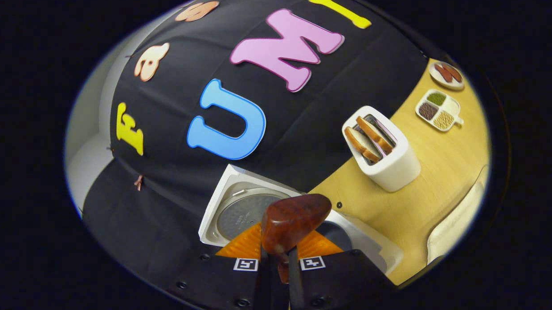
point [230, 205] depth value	26.0 cm
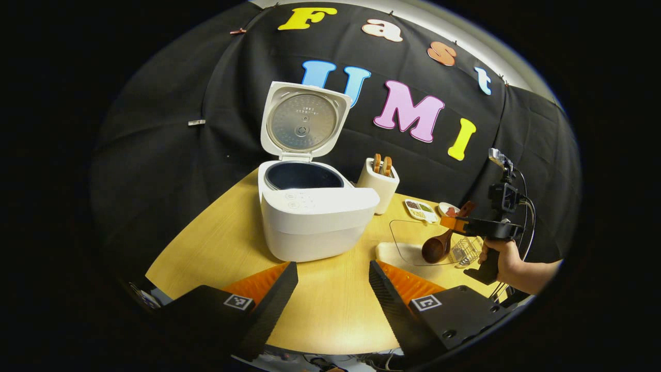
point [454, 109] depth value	61.2 cm
